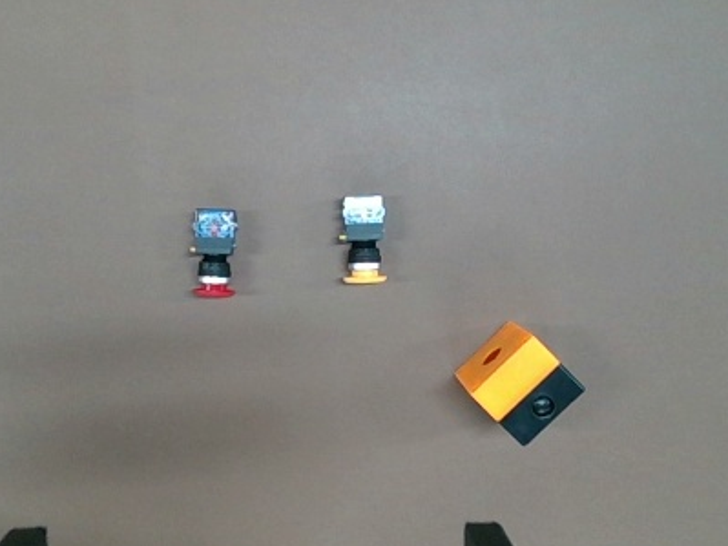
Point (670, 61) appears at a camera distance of 65.0 cm.
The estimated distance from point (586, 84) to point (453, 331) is 25.0 cm.
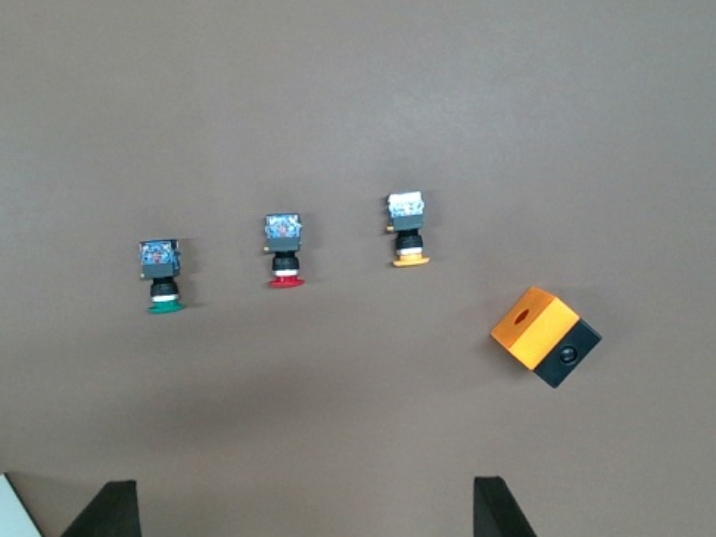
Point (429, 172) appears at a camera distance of 62.1 cm.
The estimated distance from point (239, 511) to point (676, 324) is 55.1 cm.
